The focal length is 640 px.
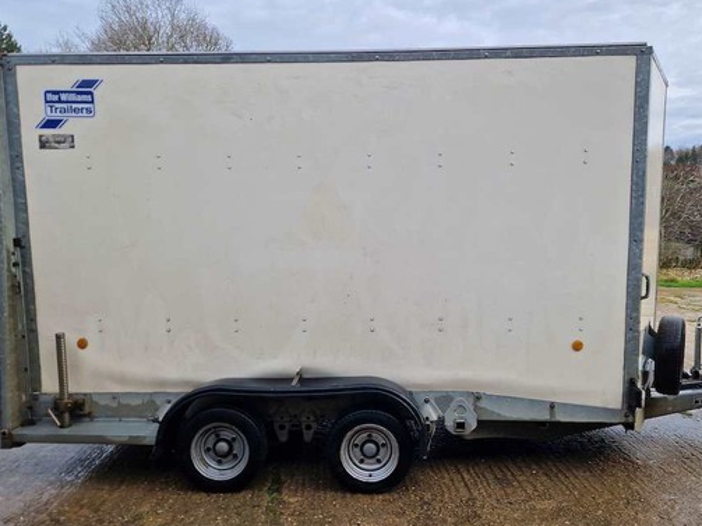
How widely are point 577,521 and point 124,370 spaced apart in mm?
3182

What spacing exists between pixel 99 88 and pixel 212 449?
257cm

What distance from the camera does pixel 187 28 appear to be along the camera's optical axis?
28403mm

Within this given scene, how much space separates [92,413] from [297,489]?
153cm

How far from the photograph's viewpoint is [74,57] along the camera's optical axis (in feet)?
14.2

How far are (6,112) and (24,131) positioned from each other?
6.5 inches

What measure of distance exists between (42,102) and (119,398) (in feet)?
6.78

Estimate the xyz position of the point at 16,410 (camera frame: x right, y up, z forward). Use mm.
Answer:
(-2273, -1007, 4380)

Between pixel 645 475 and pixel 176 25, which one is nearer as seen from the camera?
pixel 645 475

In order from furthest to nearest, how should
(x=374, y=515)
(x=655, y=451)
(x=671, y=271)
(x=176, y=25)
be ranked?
1. (x=176, y=25)
2. (x=671, y=271)
3. (x=655, y=451)
4. (x=374, y=515)

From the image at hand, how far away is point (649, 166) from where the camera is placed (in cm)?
437

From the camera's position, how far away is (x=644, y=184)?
4187mm

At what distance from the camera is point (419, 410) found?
4346 mm

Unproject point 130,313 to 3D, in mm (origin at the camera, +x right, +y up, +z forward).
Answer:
(-1516, -348, 4426)

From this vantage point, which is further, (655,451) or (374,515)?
(655,451)

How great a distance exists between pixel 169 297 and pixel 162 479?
1413mm

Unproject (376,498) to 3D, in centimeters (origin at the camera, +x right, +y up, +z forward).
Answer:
(17, -163, 434)

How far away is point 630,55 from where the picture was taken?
414 centimetres

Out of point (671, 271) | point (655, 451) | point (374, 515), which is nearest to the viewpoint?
point (374, 515)

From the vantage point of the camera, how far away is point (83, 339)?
4.44 meters

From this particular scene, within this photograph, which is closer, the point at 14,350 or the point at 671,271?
the point at 14,350

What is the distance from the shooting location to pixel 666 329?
4633 millimetres

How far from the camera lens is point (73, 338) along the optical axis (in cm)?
444
